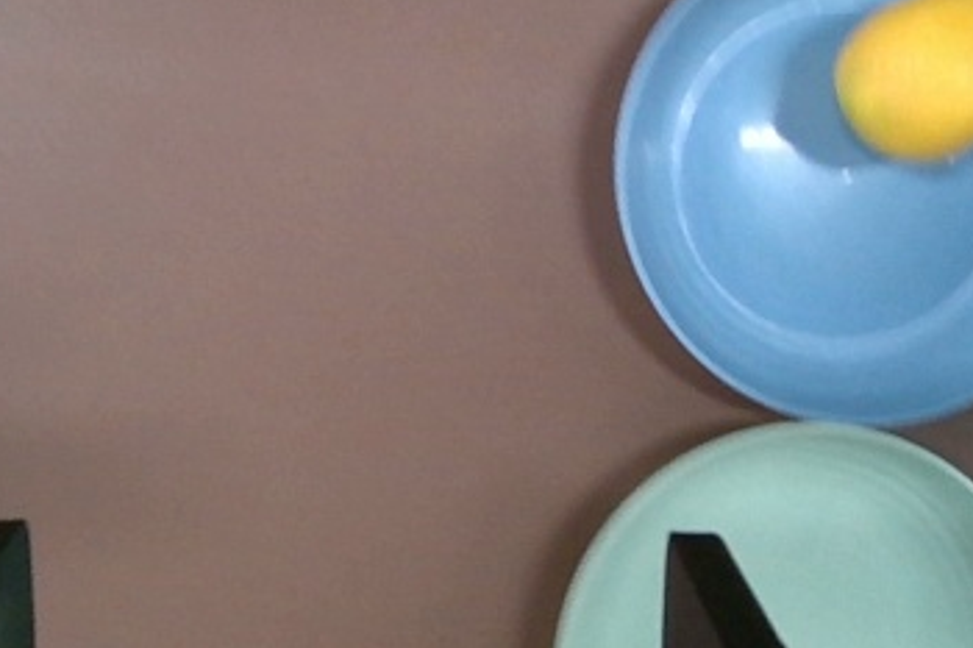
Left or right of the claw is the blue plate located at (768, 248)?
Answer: Right, that's it.
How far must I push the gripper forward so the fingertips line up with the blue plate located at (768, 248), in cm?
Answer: 26.5 cm forward.
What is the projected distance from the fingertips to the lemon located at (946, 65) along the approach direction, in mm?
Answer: 189 mm or so.
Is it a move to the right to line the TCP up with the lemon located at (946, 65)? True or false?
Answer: true
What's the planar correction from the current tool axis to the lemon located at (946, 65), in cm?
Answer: Move 18.0 cm right and 8.2 cm up.
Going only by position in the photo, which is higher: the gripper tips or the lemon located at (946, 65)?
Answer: The lemon located at (946, 65) is higher in the photo.
